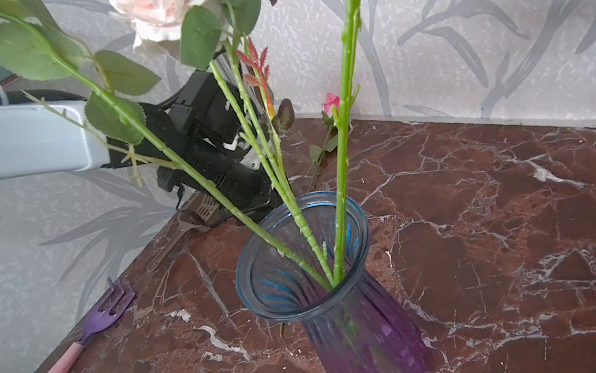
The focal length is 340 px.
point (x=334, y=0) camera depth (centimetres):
63.7
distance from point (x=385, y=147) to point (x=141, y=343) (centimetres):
50.8
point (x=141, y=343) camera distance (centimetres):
57.9
